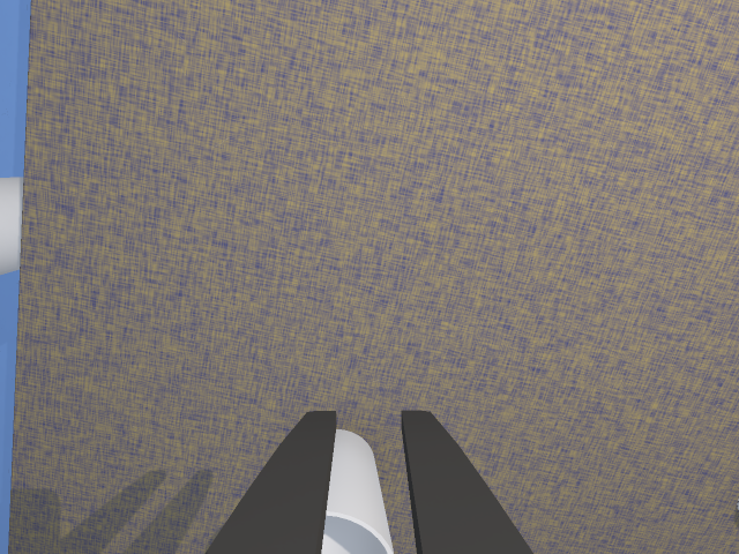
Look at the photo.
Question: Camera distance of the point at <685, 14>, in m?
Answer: 0.291 metres

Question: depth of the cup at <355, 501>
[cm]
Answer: 28.0 centimetres

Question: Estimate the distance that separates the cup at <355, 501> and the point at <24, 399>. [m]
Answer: 0.288 metres

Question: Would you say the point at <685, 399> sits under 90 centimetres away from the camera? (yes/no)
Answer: Yes

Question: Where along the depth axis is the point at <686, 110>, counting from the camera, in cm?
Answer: 30.5 centimetres

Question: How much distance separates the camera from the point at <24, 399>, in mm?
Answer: 365 millimetres

